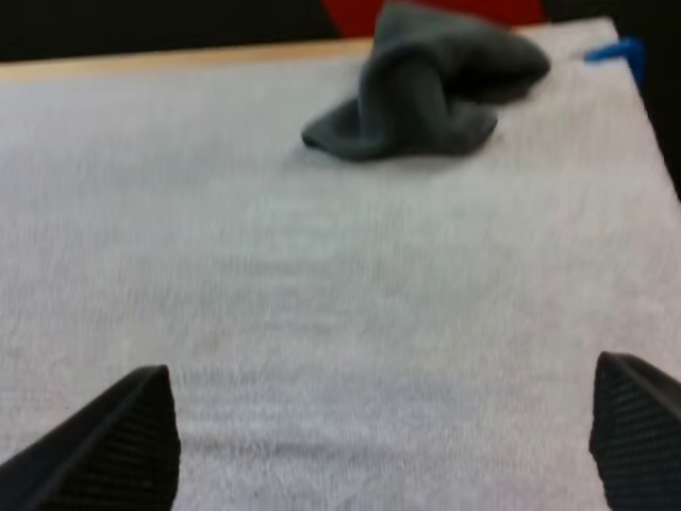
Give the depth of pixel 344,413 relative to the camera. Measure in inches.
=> The depth is 14.7 in.
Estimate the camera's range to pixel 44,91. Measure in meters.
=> I'd estimate 0.704 m.
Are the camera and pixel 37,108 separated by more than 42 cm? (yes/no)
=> yes
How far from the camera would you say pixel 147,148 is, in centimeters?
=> It's about 59.8 cm away.
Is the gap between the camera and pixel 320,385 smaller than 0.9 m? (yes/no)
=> yes
